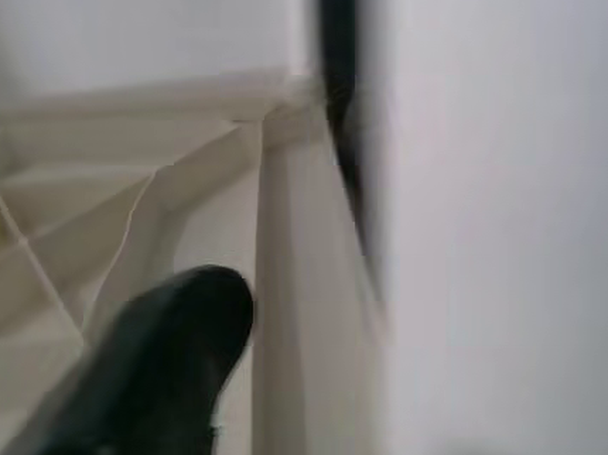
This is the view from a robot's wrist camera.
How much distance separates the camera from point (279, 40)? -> 51.5 cm.
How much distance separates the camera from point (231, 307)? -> 9.5 cm.
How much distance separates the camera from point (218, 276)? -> 9.9 cm.
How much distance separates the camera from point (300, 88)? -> 51.4 cm.
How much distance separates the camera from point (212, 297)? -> 9.1 cm.
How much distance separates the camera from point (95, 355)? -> 7.7 cm.
